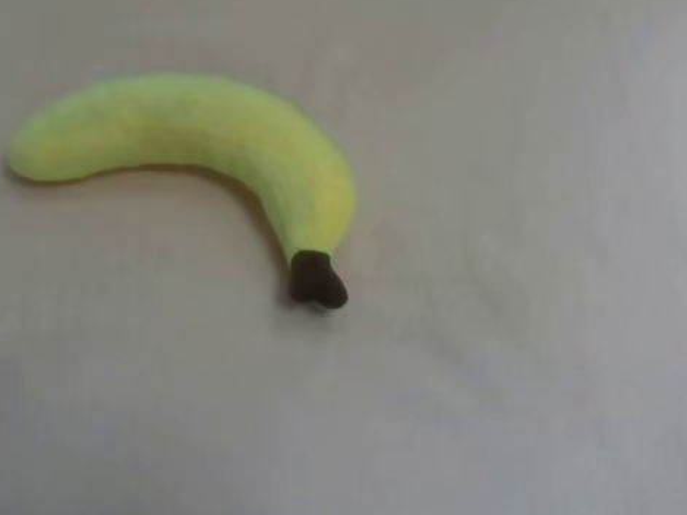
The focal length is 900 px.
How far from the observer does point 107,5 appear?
527mm

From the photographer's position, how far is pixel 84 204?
0.447 m

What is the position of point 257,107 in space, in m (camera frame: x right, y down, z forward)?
(-0.042, -0.073, 0.440)

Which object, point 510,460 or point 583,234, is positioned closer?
point 510,460

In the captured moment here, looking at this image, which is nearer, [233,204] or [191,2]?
[233,204]

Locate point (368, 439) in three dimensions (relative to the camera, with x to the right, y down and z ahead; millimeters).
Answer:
(11, 77, 381)

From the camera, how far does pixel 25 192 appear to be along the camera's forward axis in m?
0.451

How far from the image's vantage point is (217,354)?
1.318 ft

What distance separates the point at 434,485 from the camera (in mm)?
370

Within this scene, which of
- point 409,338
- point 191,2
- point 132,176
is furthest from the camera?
point 191,2

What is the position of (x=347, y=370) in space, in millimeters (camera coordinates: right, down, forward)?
(2, 50, 398)

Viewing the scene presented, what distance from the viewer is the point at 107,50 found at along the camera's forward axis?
1.662 ft

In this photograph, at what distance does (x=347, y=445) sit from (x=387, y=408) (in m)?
0.024

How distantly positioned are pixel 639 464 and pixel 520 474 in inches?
2.01

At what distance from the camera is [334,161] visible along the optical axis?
17.23 inches

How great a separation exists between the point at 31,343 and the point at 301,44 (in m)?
0.222

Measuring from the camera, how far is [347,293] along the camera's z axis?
1.377 ft

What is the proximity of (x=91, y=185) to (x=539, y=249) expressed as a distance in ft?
0.733

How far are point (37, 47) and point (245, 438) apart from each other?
0.859 ft

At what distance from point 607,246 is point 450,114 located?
0.112 meters

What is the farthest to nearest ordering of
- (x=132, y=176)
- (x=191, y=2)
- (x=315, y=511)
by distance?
(x=191, y=2) → (x=132, y=176) → (x=315, y=511)

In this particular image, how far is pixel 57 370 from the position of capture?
39.7 centimetres
